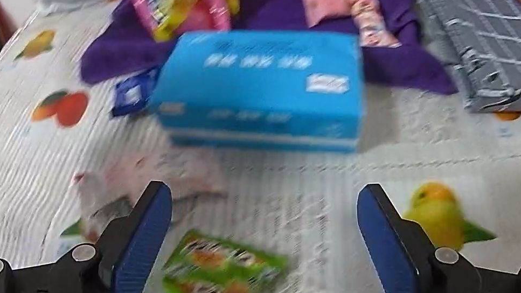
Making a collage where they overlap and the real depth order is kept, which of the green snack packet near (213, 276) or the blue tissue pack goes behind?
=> the blue tissue pack
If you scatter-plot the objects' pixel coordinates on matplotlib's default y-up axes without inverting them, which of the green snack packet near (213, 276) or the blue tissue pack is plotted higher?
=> the green snack packet
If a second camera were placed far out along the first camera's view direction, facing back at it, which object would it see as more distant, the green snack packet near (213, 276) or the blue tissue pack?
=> the green snack packet
